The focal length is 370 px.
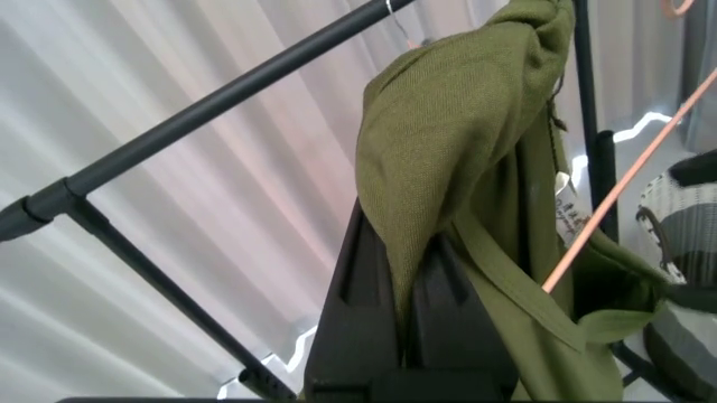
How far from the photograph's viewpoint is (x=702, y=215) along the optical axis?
2.921ft

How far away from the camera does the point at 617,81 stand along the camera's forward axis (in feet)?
4.82

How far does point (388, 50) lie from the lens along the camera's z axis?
3.649 feet

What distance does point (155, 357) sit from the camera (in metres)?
1.35

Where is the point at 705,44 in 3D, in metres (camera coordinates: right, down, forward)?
(1.304, -0.599, 1.338)

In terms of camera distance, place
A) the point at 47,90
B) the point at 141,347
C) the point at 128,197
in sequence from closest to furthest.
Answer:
the point at 47,90 → the point at 128,197 → the point at 141,347

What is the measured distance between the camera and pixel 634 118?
160.3cm

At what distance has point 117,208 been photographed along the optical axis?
1058 millimetres

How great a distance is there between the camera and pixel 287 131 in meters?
1.14

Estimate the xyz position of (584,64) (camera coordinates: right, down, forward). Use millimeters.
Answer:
(350, -214, 548)

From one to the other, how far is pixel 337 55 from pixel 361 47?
0.263 ft

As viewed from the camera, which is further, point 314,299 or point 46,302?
point 314,299

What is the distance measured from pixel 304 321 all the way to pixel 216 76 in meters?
1.03

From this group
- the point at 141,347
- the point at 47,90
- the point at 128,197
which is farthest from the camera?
the point at 141,347

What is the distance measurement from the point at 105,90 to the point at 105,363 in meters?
0.95

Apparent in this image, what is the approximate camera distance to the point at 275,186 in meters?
1.21

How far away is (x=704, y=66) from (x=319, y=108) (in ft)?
4.86

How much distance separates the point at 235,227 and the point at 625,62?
1.63m

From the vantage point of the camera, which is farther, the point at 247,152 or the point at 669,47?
the point at 669,47

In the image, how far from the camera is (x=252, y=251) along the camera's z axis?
130.0 cm

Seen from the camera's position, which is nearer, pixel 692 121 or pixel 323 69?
pixel 323 69

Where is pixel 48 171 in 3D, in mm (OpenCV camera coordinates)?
(-780, -83, 915)

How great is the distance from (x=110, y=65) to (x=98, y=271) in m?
0.66
